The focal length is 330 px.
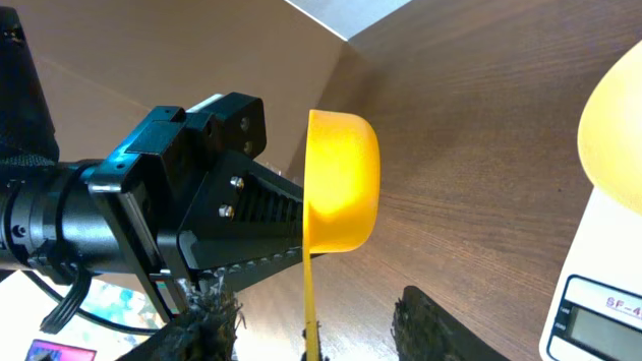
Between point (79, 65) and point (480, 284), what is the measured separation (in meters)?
0.874

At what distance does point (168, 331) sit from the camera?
65 millimetres

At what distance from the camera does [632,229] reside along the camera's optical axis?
194 mm

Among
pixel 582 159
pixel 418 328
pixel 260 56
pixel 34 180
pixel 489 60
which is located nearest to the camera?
pixel 418 328

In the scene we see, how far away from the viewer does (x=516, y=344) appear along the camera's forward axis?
243 mm

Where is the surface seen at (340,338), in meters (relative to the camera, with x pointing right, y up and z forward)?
(0.025, -0.200, 0.419)

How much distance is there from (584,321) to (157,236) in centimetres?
24.6

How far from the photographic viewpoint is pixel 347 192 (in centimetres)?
12.1

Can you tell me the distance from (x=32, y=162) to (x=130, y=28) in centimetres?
74.3

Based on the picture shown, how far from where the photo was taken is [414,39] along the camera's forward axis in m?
0.587

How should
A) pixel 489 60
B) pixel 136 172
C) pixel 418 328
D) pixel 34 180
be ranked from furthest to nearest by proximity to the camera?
pixel 489 60
pixel 34 180
pixel 136 172
pixel 418 328

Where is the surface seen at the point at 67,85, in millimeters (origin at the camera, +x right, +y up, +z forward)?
(-560, 209, 719)

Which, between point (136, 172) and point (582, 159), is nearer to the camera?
point (136, 172)

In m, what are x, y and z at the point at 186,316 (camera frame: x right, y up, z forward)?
(-0.029, -0.029, 0.070)

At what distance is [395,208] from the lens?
1.422ft

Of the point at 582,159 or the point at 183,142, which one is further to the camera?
the point at 582,159

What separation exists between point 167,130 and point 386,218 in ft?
1.120

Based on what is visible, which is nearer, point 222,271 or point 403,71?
point 222,271

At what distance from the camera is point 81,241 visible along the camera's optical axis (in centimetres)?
14.5

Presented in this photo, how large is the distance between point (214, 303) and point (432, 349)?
5.1cm

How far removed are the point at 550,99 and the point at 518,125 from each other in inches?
1.36

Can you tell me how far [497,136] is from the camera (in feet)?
1.117

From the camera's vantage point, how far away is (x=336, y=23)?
2.881 feet
